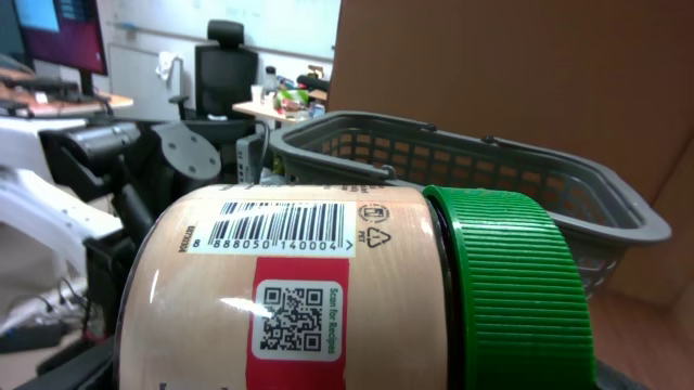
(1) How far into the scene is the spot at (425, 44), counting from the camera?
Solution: 752 millimeters.
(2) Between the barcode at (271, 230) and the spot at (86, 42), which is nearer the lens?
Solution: The barcode at (271, 230).
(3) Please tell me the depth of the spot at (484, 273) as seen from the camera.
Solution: 64 millimeters.
